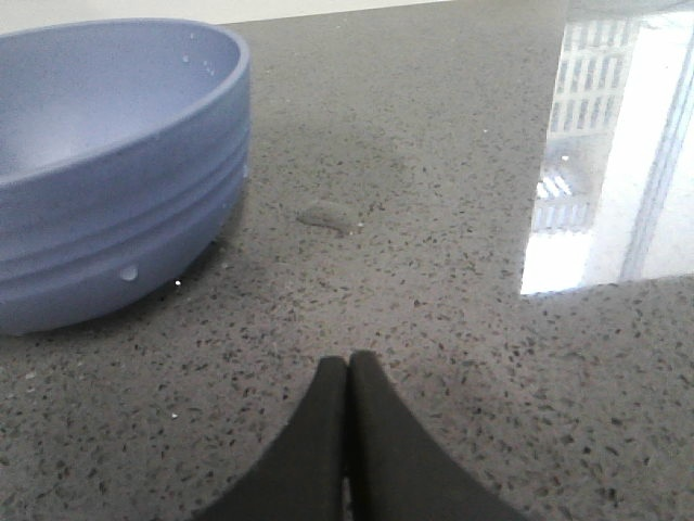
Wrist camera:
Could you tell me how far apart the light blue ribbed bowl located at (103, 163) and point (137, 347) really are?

0.074m

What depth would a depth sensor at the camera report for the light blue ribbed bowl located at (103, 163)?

0.124m

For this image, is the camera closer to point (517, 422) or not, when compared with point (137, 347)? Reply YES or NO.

YES

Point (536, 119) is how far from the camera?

0.296m

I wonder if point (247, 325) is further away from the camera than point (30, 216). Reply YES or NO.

YES

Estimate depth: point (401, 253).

0.206m

